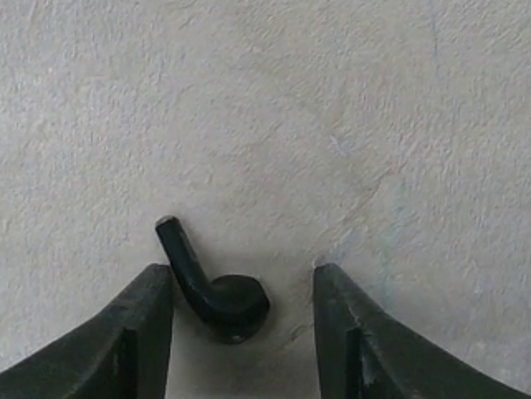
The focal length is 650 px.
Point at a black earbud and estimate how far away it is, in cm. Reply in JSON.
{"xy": [230, 302], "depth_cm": 14.5}
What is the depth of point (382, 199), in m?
0.15
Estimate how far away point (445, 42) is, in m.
0.14
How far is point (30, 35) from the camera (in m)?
0.15
